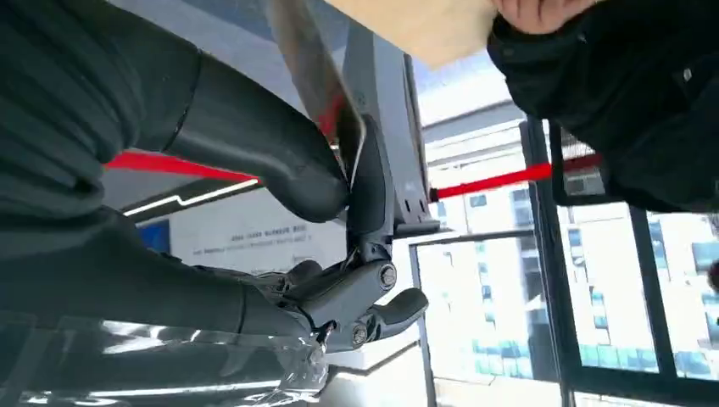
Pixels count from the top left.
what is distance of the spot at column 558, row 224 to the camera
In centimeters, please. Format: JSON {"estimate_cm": 315.6}
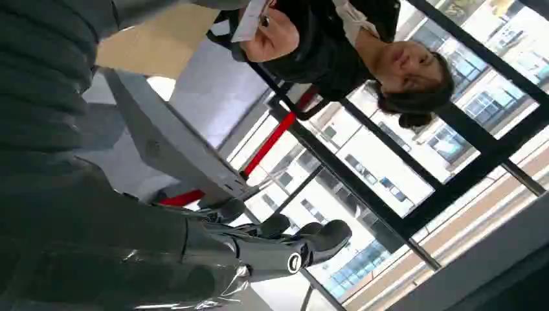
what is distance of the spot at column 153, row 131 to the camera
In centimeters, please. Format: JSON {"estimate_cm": 138.1}
